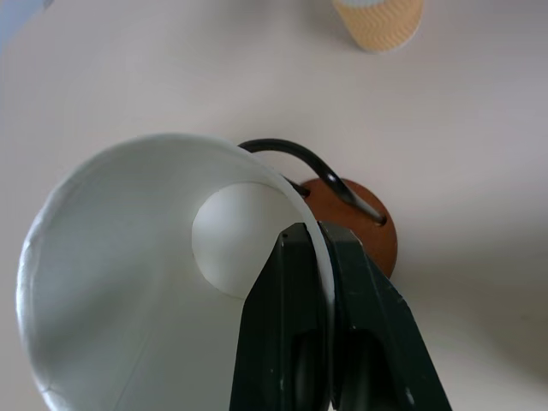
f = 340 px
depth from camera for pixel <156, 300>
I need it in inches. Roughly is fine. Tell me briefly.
It's 5 in away.
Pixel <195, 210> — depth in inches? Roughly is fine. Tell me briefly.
5 in.
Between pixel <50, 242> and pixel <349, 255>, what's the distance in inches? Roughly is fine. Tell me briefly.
The distance is about 3 in.
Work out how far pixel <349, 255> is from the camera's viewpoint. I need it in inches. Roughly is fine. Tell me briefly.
Somewhere near 3 in.
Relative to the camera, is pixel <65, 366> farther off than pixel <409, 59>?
no
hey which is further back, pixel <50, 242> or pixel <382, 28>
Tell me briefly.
My answer is pixel <382, 28>.
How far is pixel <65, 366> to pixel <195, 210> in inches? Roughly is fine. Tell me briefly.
Just about 3 in.
